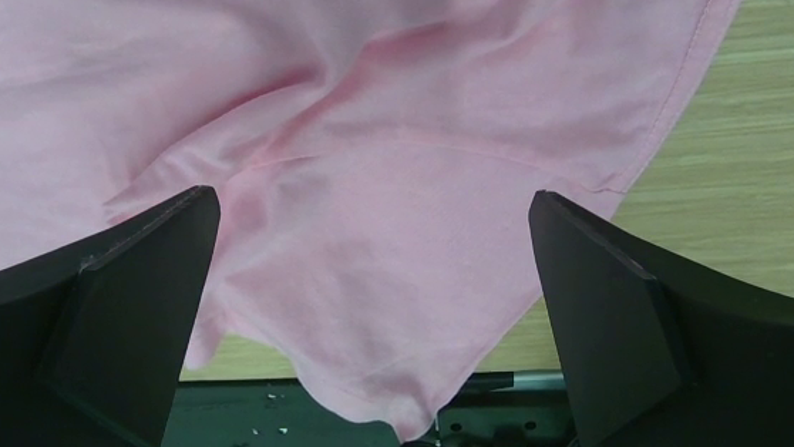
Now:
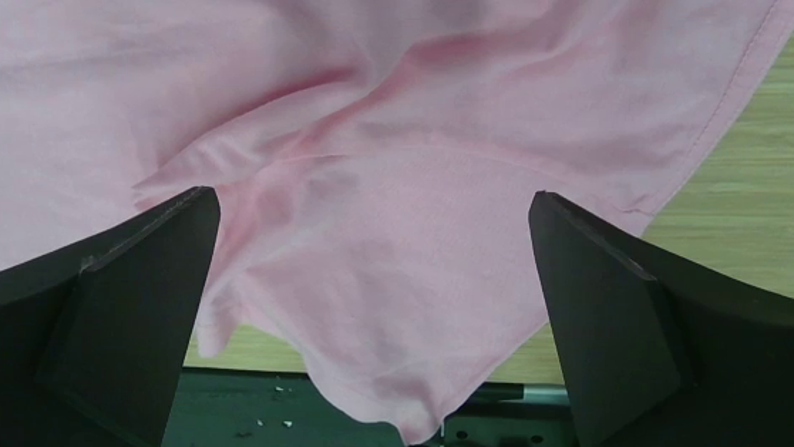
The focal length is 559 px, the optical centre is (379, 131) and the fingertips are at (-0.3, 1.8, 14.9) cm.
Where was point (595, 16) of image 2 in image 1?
[547, 0]
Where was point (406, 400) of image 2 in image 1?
[397, 397]
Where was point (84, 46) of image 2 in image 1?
[47, 67]
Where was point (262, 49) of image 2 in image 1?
[222, 56]
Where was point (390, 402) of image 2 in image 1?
[382, 400]
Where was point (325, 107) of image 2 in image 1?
[288, 110]
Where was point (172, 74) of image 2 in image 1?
[137, 89]
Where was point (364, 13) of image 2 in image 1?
[319, 14]
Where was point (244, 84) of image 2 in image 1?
[207, 93]
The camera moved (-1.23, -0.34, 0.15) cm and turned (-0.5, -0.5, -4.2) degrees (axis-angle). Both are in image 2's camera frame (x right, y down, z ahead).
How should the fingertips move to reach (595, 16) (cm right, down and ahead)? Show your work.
Match in image 1: (547, 0)
Lens distortion: small
Corrected for the turn = (547, 0) rotated by (0.5, 0.5, 4.2) degrees = (562, 7)
Shift in x = 562 − 595 = -33 px
Pixels from centre = 562 − 379 = 183 px
Depth = (focal length × move right − pixels from centre × move ahead) / shift = (559 × (-1.23) − 183 × 0.15) / (-33) = (-687.57 − 27.45) / (-33) = -715.02 / (-33) = 21.7 cm
Right of the camera = (x − centre x) × depth / focal length = (595 − 379) × 21.7 / 559 = 8.4 cm
Down from the camera = (y − centre y) × depth / focal length = (16 − 131) × 21.7 / 559 = -4.5 cm
Offset = (right, down, depth) − fingertips = (8.4, -4.5, 21.7) − (-0.3, 1.8, 14.9) = (8.7, -6.3, 6.8) cm
Between the fingers? no
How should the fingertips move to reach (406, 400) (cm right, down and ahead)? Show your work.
Match in image 1: (397, 397)
Lens distortion: small
Corrected for the turn = (397, 397) rotated by (0.5, 0.5, 4.2) degrees = (383, 392)
Shift in x = 383 − 406 = -23 px
Pixels from centre = 383 − 379 = 4 px
Depth = (focal length × move right − pixels from centre × move ahead) / shift = (559 × (-1.23) − 4 × 0.15) / (-23) = (-687.57 − 0.6) / (-23) = -688.17 / (-23) = 29.9 cm
Right of the camera = (x − centre x) × depth / focal length = (406 − 379) × 29.9 / 559 = 1.4 cm
Down from the camera = (y − centre y) × depth / focal length = (400 − 131) × 29.9 / 559 = 14.4 cm
Offset = (right, down, depth) − fingertips = (1.4, 14.4, 29.9) − (-0.3, 1.8, 14.9) = (1.7, 12.6, 15.0) cm
Between the fingers? no
